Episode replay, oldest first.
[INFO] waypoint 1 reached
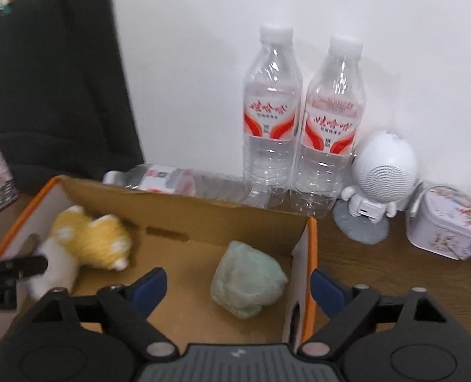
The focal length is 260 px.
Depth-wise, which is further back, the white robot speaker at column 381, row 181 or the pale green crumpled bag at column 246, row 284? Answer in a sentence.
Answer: The white robot speaker is further away.
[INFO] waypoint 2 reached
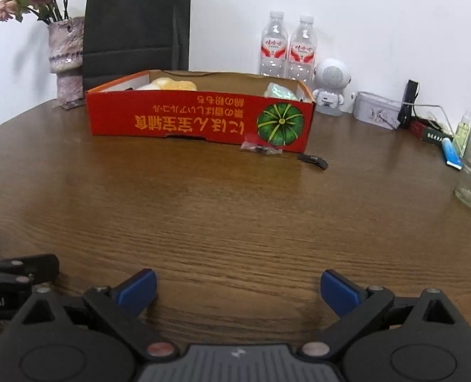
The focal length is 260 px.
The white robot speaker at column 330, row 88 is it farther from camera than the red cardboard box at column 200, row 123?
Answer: yes
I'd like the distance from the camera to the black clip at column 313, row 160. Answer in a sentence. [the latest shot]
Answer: I'd estimate 31.4 centimeters.
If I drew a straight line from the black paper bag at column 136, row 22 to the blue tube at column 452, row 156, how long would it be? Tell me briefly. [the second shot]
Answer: 73.3 centimeters
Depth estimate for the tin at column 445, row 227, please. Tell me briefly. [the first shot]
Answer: 25.6 centimeters or so.
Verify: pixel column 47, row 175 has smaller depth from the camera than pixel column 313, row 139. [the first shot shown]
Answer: no
